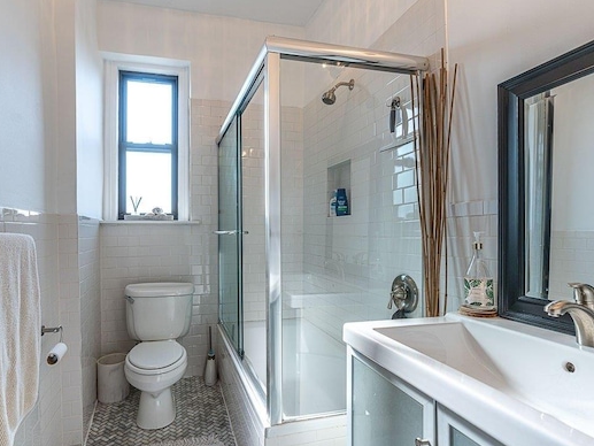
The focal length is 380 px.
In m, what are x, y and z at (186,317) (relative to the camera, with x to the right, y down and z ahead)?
(-0.76, 0.66, 2.68)

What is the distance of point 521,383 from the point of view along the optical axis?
968 mm

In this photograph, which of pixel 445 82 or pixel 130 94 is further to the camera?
pixel 130 94

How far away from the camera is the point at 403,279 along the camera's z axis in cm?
173

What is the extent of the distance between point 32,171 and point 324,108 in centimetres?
141

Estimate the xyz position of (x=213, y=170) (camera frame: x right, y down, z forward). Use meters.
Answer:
(-0.66, -0.41, 3.02)

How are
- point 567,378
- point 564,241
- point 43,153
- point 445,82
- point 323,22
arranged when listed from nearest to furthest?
1. point 567,378
2. point 564,241
3. point 445,82
4. point 43,153
5. point 323,22

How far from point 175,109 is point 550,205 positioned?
2793 mm

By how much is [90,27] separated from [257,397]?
2.47m

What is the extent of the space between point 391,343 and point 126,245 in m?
2.38

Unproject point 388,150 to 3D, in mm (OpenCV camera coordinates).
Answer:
(443, -352, 1843)

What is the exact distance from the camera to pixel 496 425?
2.02 ft

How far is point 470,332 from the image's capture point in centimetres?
115

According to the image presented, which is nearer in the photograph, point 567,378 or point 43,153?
point 567,378

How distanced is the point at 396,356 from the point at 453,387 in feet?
0.60

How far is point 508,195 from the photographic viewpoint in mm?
1198

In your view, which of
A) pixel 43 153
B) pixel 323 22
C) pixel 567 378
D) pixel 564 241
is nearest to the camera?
pixel 567 378

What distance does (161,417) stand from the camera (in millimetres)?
2295

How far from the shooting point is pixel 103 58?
2.84 meters

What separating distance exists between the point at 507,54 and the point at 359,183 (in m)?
0.94

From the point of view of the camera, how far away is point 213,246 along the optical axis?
3015 millimetres

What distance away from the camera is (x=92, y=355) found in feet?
8.18

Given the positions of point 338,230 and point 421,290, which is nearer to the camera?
point 421,290
